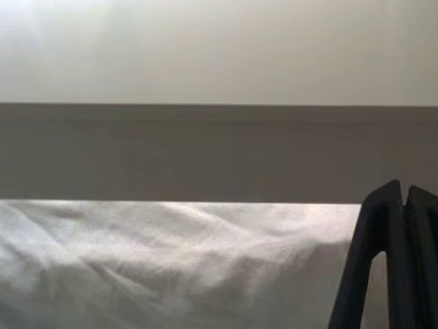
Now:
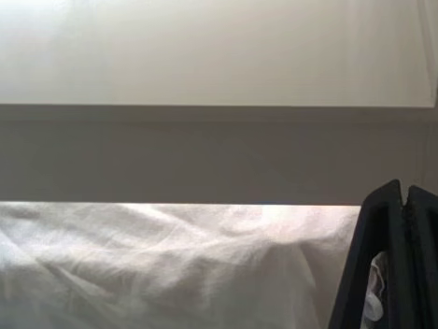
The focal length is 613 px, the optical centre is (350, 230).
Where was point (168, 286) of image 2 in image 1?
[213, 285]
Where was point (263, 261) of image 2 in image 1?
[309, 260]
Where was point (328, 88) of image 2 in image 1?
[396, 88]
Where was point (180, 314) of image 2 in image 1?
[224, 313]
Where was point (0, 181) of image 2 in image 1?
[67, 180]
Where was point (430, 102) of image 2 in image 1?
out of view
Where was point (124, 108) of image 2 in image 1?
[197, 108]
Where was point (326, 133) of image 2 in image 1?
[395, 132]
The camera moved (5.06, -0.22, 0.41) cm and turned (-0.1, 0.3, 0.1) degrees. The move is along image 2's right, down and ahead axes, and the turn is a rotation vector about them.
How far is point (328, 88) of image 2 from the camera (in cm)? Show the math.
Same point in image 1: (396, 88)
Lens distortion: small
Without the rotation = (396, 88) rotated by (0.1, -0.3, -0.1) degrees = (393, 87)
Shift in x = 393 - 328 = 65 px
Pixels from centre = 393 - 350 = 43 px
Depth = (focal length * move right - pixels from centre * move ahead) / shift = (613 * 5.06 - 43 * 0.41) / 65 = (3101.78 - 17.63) / 65 = 3084.15 / 65 = 47.4 cm
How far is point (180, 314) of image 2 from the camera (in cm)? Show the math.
Same point in image 1: (224, 313)
Lens distortion: small
Without the rotation = (224, 313) rotated by (0.1, -0.3, -0.1) degrees = (221, 312)
Shift in x = 221 - 180 = 41 px
Pixels from centre = 221 - 350 = -129 px
Depth = (focal length * move right - pixels from centre * move ahead) / shift = (613 * 5.06 - (-129) * 0.41) / 41 = (3101.78 - (-52.89)) / 41 = 3154.67 / 41 = 76.9 cm
